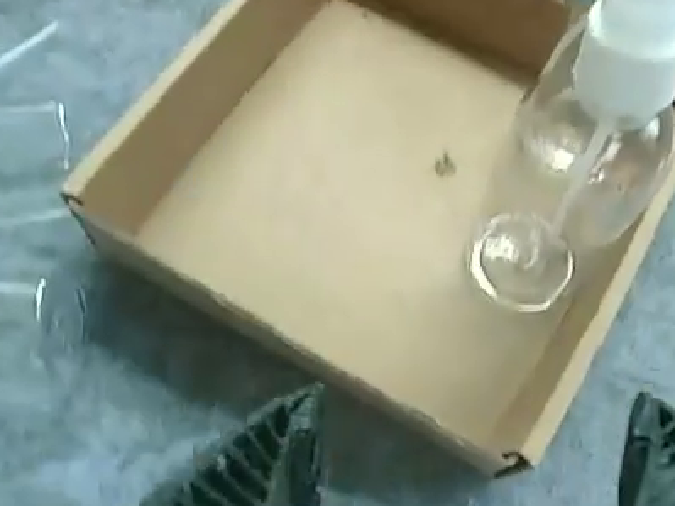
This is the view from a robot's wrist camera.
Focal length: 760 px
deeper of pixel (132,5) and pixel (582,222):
pixel (132,5)
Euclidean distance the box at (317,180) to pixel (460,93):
7 centimeters
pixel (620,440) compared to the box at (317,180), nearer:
pixel (620,440)
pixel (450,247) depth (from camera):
26 centimeters
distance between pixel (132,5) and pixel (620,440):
24 centimeters
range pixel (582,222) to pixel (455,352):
7 centimeters
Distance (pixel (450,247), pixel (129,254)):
10 centimeters
